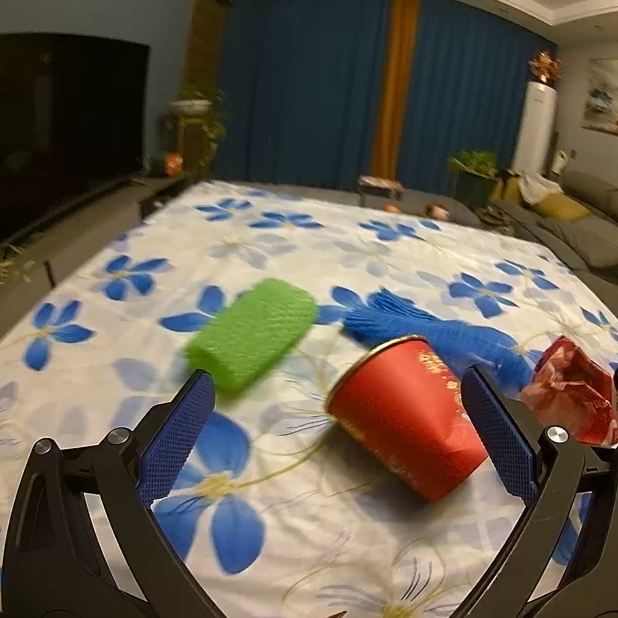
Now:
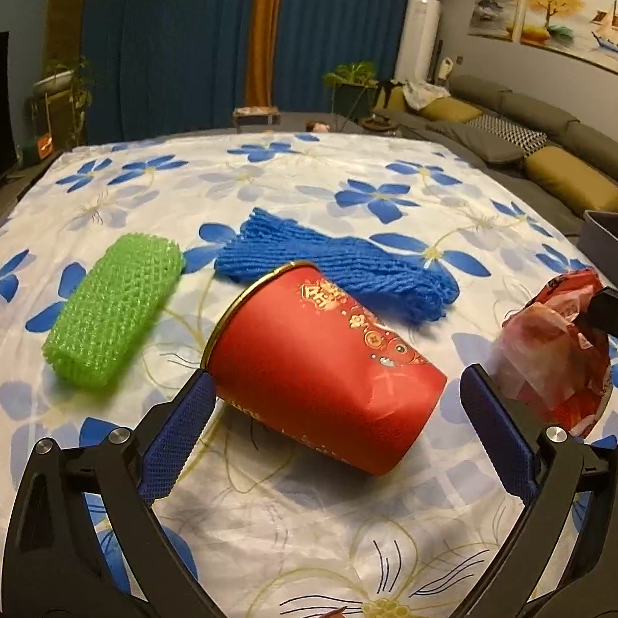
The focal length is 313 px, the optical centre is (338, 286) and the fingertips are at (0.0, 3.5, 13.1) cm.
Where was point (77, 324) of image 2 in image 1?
[227, 336]
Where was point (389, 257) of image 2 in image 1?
[484, 345]
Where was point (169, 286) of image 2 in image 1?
[303, 330]
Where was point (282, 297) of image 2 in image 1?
[402, 358]
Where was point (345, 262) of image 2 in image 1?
[449, 341]
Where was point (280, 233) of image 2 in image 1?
[400, 310]
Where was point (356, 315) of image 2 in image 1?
[452, 381]
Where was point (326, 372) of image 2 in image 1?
[422, 416]
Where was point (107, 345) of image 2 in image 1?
[250, 360]
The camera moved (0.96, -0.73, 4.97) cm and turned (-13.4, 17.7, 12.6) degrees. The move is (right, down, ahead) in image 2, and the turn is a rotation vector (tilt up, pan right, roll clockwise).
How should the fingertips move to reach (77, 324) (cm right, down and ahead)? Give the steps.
Same point in image 1: (227, 336)
Lens distortion: too large to triangulate
Depth by eye ≈ 11.6 cm
Right of the camera ≈ -13.3 cm
Down from the camera ≈ 1.9 cm
Offset = (right, down, depth) - fingertips = (-13.3, 1.9, 11.6) - (0.0, 3.5, 13.1) = (-13.3, -1.6, -1.5) cm
Is that point where the fingertips would close? no
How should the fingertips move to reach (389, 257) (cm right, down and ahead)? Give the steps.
Same point in image 1: (484, 345)
Lens distortion: too large to triangulate
Depth by eye ≈ 21.7 cm
Right of the camera = (x - centre x) * depth / focal length = (389 - 338) * 21.7 / 313 = 3.5 cm
Down from the camera = (y - centre y) * depth / focal length = (257 - 286) * 21.7 / 313 = -2.0 cm
Offset = (right, down, depth) - fingertips = (3.5, -2.0, 21.7) - (0.0, 3.5, 13.1) = (3.5, -5.5, 8.6) cm
Is that point where the fingertips would close? no
